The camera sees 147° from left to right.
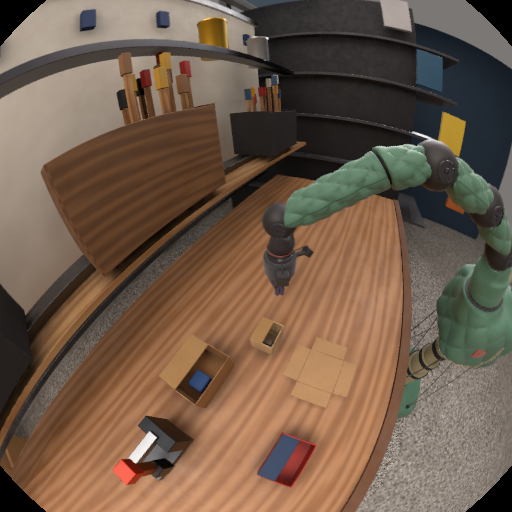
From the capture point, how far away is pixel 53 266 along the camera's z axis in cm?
47.4

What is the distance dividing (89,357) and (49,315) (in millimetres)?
352

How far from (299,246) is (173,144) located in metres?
0.672

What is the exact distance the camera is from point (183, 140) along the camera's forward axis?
0.428 m

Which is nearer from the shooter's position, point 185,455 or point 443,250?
point 185,455

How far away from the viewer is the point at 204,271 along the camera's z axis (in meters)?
0.820

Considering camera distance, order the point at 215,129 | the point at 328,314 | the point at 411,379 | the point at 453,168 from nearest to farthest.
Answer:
1. the point at 453,168
2. the point at 215,129
3. the point at 328,314
4. the point at 411,379

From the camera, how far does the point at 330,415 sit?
0.386m

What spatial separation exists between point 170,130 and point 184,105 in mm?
123

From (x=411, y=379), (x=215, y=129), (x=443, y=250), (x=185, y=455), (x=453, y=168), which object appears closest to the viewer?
(x=453, y=168)

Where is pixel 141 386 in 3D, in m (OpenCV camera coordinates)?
(-0.361, 0.411, 0.461)

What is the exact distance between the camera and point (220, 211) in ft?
9.523

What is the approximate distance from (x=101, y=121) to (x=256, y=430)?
44.68 inches

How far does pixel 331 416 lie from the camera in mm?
383

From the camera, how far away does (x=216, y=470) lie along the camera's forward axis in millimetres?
287

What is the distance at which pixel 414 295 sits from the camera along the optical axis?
5.020ft

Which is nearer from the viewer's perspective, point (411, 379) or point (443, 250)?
point (411, 379)

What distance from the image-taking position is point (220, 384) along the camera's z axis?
18.34 inches

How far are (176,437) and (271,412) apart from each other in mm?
253

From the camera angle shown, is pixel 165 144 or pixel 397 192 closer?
pixel 165 144

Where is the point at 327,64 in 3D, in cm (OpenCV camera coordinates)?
(59.6, -159.6, 103.4)

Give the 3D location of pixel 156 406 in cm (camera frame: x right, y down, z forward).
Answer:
(-29.3, 44.4, 41.8)

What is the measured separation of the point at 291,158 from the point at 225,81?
3.523 feet
